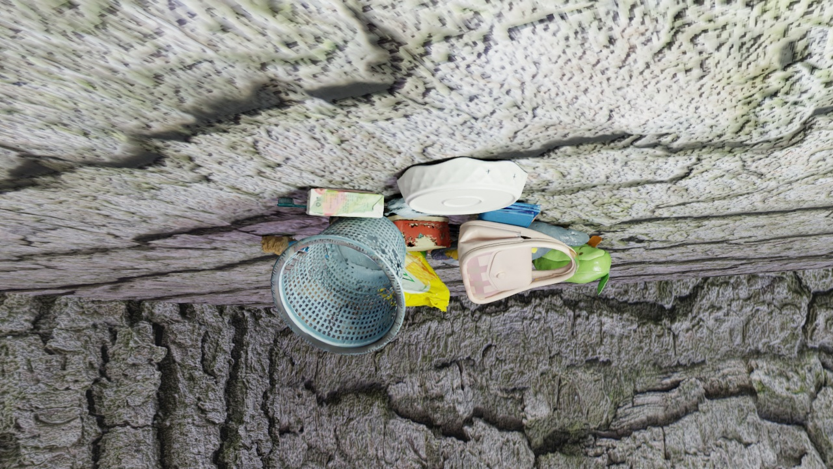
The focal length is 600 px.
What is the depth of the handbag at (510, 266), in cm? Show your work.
Endpoints: (458, 261), (576, 261)
Real size ~ 23.5 cm
Size in pixels = 576 - 458 = 118 px
Depth = focal length * real size / size in pixels = 600 * 23.5 / 118 = 119.5 cm
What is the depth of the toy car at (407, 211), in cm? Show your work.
Endpoints: (385, 210), (429, 215)
Real size ~ 7.8 cm
Size in pixels = sqrt((429 - 385)**2 + (215 - 210)**2) = 44 px
Depth = focal length * real size / size in pixels = 600 * 7.8 / 44 = 106.4 cm
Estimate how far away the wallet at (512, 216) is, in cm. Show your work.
Endpoints: (479, 214), (531, 222)
Real size ~ 10.3 cm
Size in pixels = sqrt((531 - 479)**2 + (222 - 214)**2) = 53 px
Depth = focal length * real size / size in pixels = 600 * 10.3 / 53 = 116.6 cm
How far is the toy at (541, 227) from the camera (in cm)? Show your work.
Endpoints: (430, 254), (588, 236)
Real size ~ 34.9 cm
Size in pixels = sqrt((588 - 430)**2 + (254 - 236)**2) = 159 px
Depth = focal length * real size / size in pixels = 600 * 34.9 / 159 = 131.7 cm
